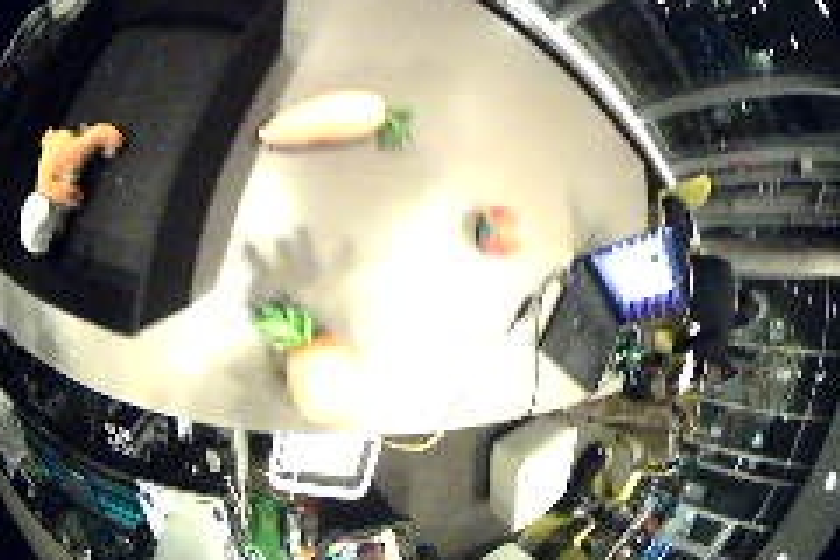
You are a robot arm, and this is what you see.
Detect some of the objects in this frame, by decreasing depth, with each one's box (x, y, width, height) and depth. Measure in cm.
white chair: [490, 416, 88, 116]; 109.5 cm
orange carrot: [259, 91, 151, 56]; 28.3 cm

